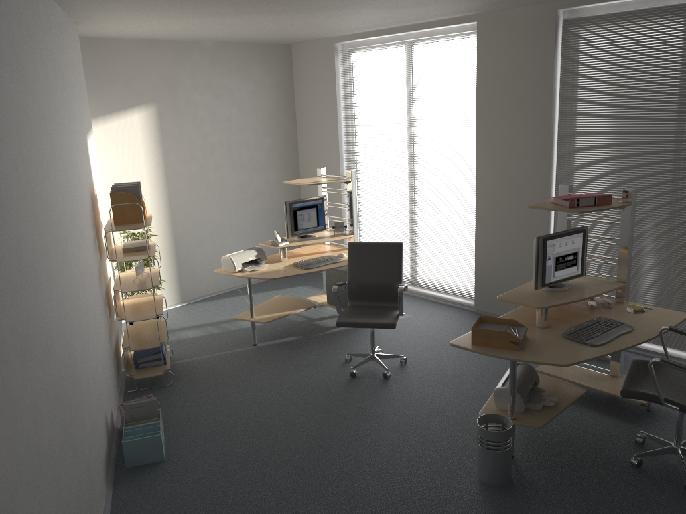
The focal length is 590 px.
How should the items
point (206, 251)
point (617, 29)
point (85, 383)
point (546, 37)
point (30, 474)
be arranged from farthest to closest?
point (206, 251)
point (546, 37)
point (617, 29)
point (85, 383)
point (30, 474)

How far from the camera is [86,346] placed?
354 cm

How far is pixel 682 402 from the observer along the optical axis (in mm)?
3349

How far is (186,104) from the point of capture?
675 cm

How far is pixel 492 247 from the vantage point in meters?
6.06

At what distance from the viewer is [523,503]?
3367 millimetres

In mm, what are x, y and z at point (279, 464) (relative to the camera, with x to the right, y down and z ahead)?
(-414, 1346, 3844)

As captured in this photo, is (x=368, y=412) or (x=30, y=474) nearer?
(x=30, y=474)

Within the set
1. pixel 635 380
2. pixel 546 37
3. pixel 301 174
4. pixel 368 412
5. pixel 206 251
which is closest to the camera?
pixel 635 380

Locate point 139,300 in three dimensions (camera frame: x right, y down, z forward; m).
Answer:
(-1.81, 0.38, 5.28)

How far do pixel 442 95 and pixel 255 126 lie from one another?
8.09 feet

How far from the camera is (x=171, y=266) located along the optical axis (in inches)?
273

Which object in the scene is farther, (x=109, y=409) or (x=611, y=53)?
(x=611, y=53)

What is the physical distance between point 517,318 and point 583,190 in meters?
1.82

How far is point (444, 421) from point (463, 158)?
3.08 meters

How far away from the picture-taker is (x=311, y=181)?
6.13m

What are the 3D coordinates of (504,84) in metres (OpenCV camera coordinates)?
(1.52, -1.62, 5.59)

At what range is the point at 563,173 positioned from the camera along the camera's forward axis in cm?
543

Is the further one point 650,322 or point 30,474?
point 650,322

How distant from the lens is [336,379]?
16.3 ft

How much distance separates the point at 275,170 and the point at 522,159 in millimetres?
3349

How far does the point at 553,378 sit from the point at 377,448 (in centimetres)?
135

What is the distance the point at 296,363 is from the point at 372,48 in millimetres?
3778
